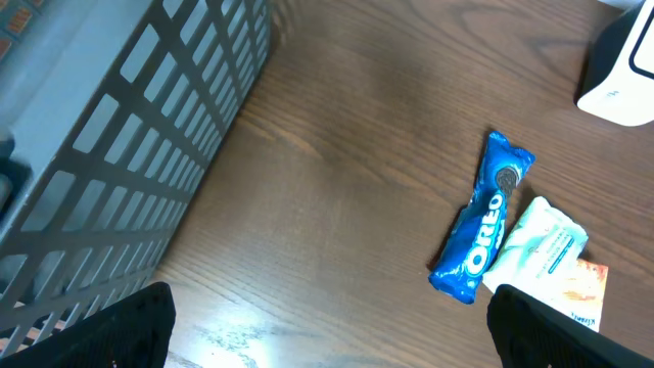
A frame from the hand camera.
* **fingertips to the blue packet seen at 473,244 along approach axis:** 0.210 m
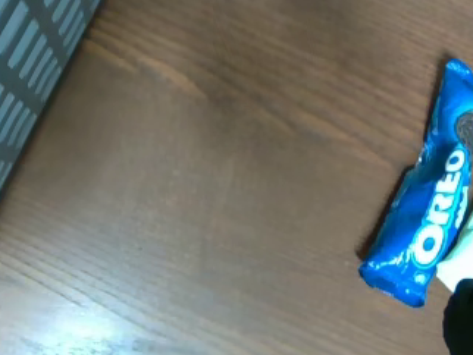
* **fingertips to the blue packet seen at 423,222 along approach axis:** 0.210 m
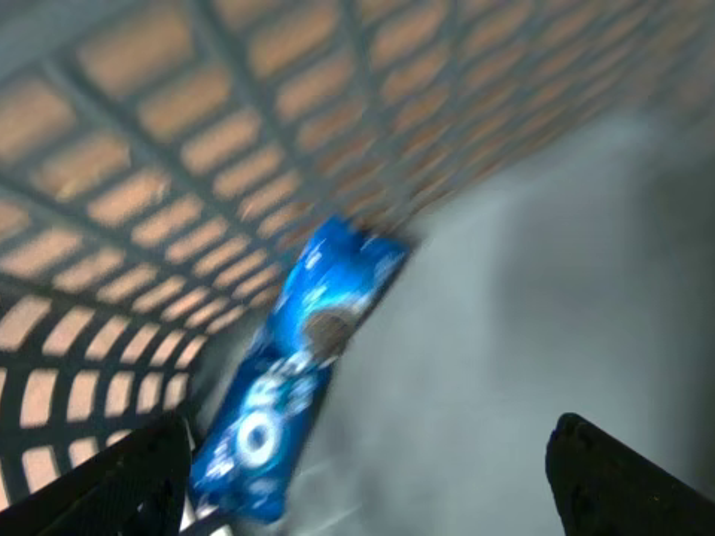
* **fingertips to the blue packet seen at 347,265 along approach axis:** 0.167 m
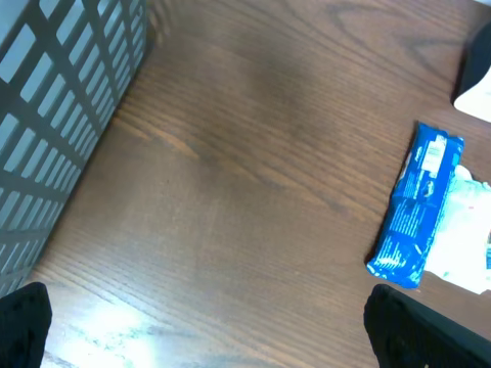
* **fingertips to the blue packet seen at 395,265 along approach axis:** 0.217 m
